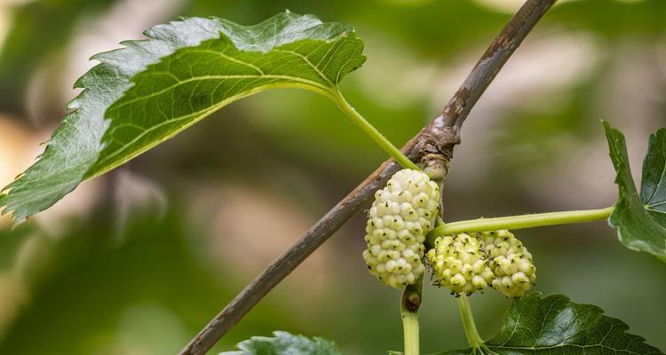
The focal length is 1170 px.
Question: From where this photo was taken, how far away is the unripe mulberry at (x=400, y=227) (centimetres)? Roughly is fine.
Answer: 19

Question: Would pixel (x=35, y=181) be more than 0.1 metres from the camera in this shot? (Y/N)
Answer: Y

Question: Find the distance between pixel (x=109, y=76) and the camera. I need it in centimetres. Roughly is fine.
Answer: 19

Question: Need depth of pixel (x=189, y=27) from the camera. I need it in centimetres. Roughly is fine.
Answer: 20

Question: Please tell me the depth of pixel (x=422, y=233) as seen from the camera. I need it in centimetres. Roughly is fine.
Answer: 19

